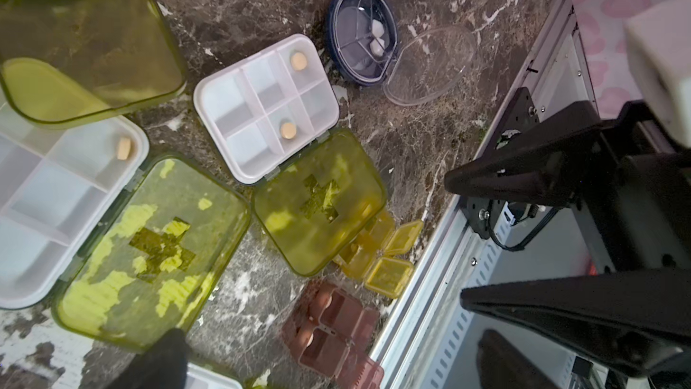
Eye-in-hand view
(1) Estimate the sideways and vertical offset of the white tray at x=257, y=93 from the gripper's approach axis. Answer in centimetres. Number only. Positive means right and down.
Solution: -4.6, -3.5
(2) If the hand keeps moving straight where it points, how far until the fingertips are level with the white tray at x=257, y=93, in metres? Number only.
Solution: 0.137
